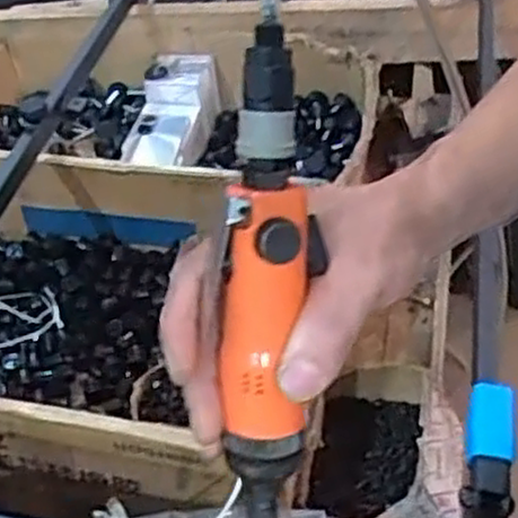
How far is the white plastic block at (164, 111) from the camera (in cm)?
117.6
